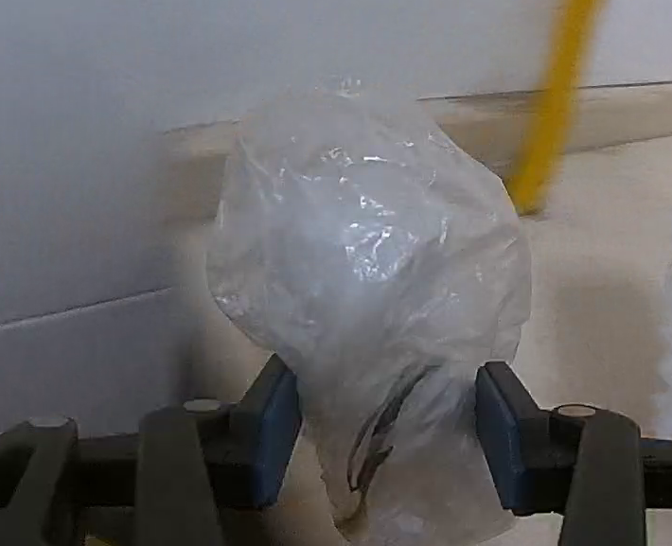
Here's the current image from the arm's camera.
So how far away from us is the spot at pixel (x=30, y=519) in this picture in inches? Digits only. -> 2.8
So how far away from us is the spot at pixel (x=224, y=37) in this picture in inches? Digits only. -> 9.4
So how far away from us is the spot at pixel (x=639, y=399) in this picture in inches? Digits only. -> 11.8
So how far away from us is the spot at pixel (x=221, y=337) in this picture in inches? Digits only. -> 10.2
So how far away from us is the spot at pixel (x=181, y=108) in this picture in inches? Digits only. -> 10.1
